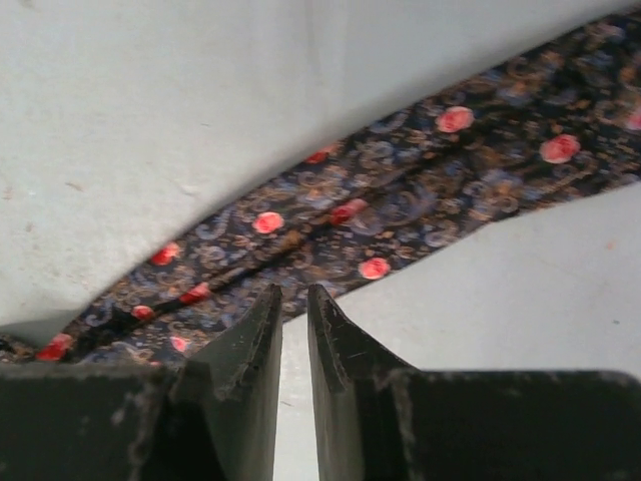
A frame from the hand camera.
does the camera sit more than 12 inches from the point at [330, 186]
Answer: No
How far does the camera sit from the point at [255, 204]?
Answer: 7.5 inches
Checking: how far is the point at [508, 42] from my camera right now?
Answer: 6.4 inches
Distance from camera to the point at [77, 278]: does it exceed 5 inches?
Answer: Yes
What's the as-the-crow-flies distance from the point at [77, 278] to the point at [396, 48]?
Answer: 7.5 inches
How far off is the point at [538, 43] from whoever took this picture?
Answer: 6.4 inches
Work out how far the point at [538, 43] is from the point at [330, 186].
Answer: 3.7 inches
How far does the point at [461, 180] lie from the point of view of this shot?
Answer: 7.0 inches
